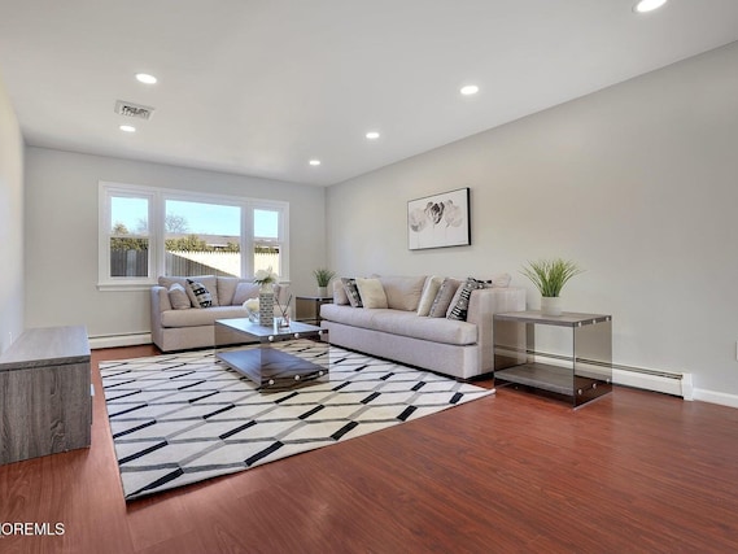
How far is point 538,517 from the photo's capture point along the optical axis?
1493 millimetres

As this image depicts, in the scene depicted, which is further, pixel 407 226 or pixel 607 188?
pixel 407 226

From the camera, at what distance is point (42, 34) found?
2.35 meters

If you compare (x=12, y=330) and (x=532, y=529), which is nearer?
(x=532, y=529)

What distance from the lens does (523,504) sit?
1574 millimetres

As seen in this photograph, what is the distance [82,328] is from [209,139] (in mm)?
2456

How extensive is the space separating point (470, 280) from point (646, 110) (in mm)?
1902

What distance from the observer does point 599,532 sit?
141 centimetres

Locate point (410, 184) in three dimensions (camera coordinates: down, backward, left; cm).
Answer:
(-125, -521, -55)

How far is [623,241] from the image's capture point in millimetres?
3230

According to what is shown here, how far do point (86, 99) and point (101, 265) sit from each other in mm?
2345

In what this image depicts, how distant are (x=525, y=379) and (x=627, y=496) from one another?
4.79 feet

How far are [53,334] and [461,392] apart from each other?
307 cm

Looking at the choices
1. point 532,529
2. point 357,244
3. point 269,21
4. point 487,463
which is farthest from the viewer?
point 357,244

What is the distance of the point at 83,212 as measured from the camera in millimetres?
4708

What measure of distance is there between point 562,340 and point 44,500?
3.76 m

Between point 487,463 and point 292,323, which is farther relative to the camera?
point 292,323

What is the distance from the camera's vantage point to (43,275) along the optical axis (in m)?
4.46

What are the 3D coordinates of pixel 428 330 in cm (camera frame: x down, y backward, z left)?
(49, -354, -54)

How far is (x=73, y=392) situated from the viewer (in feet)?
6.41

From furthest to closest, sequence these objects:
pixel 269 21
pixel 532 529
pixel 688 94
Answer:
1. pixel 688 94
2. pixel 269 21
3. pixel 532 529

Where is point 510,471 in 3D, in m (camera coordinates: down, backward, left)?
(0.92, -1.84, -0.66)

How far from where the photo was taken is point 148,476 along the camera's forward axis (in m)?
1.70
